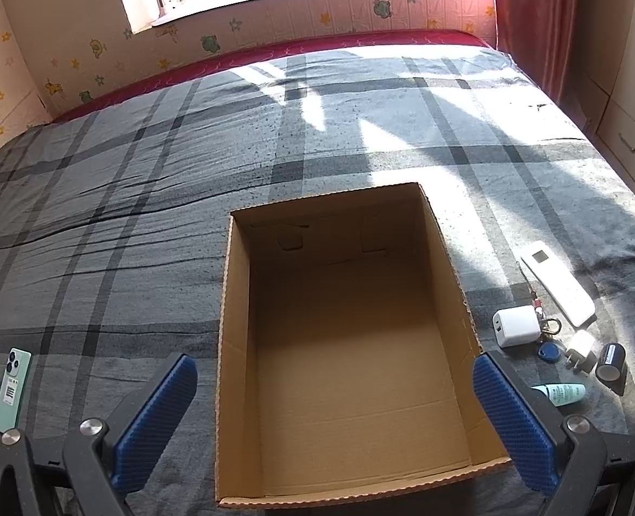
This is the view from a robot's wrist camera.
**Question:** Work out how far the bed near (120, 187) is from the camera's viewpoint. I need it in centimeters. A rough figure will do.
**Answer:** 64 cm

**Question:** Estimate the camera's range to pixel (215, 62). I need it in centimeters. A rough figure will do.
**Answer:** 109 cm

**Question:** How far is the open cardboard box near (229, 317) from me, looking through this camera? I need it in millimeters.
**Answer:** 294 mm

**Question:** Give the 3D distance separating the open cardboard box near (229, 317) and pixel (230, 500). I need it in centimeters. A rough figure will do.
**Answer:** 16 cm

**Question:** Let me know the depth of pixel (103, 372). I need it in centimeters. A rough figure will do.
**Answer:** 38 cm

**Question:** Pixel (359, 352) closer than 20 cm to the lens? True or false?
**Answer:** false

